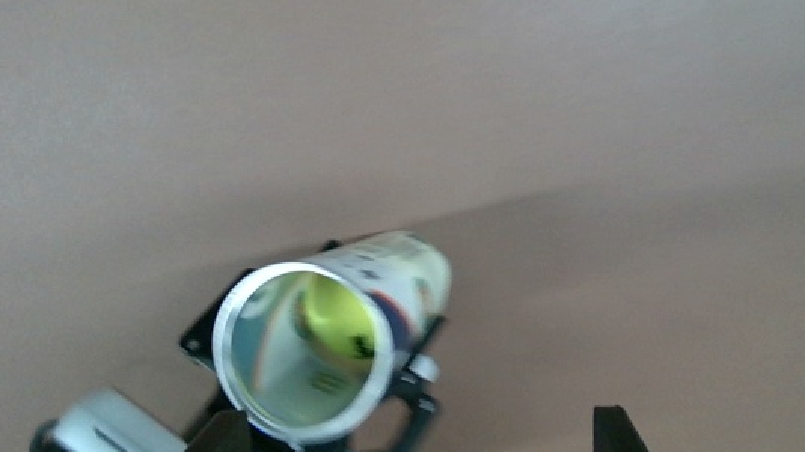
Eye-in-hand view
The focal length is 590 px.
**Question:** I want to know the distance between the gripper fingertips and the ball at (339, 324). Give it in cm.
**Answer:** 13.4

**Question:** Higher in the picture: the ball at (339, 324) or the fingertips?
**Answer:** the ball at (339, 324)

